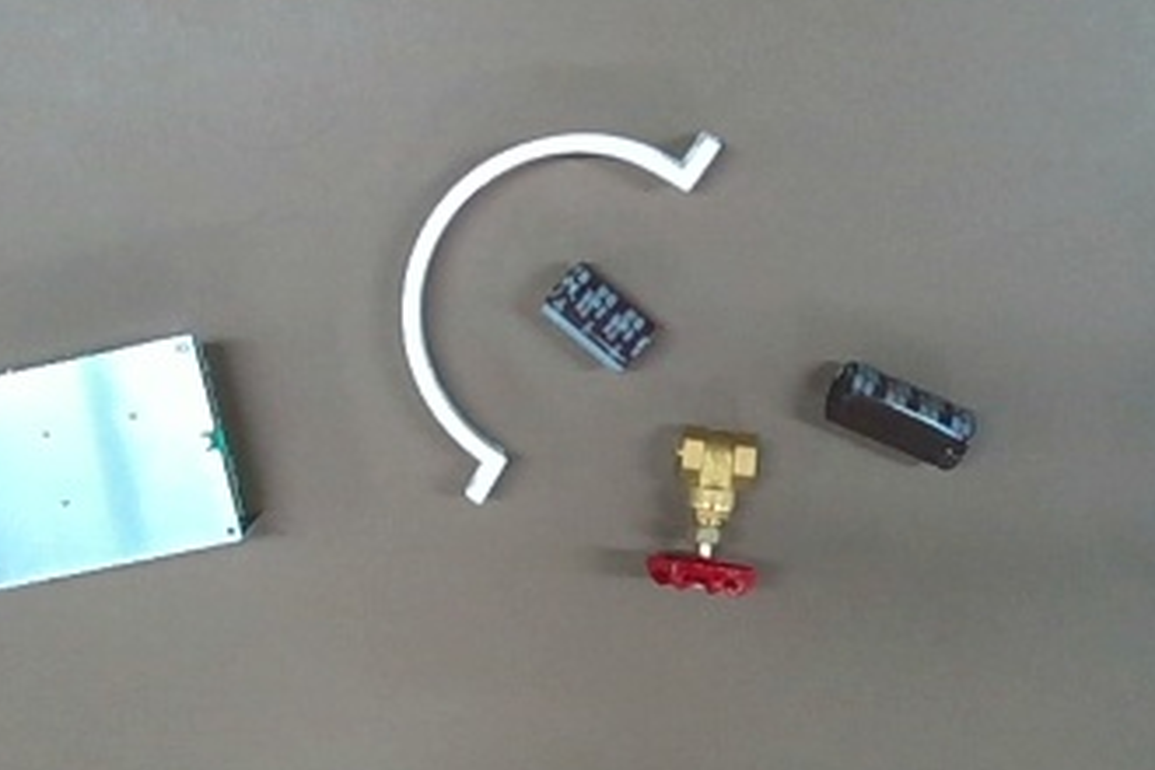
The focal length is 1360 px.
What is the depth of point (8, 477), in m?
0.628
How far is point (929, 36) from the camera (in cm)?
61.2
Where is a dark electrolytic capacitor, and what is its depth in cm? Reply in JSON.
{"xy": [873, 400], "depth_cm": 61.1}
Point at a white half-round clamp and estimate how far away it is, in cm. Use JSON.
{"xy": [677, 173], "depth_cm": 60.6}
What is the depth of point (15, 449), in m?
0.626
